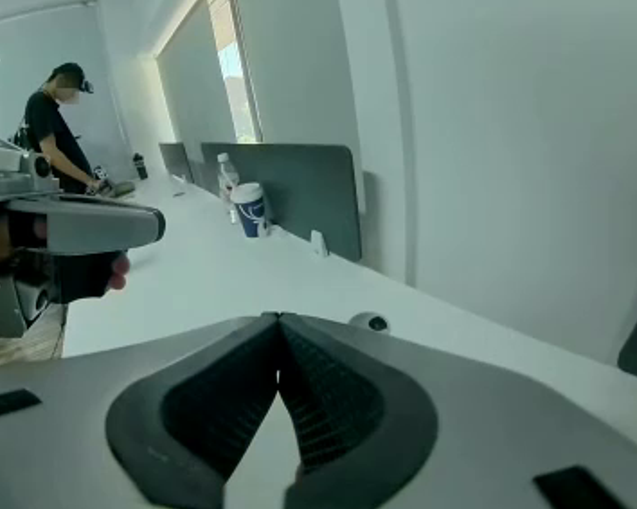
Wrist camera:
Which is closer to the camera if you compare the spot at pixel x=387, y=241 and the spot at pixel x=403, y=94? The spot at pixel x=403, y=94.
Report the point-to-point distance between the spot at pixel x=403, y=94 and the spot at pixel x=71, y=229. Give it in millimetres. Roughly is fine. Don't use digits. Four hundred seventy-three millimetres.
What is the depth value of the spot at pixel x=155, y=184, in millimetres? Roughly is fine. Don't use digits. One thousand five hundred millimetres.
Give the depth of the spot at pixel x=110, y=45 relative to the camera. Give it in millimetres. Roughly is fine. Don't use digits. One thousand three hundred fifty-two millimetres.
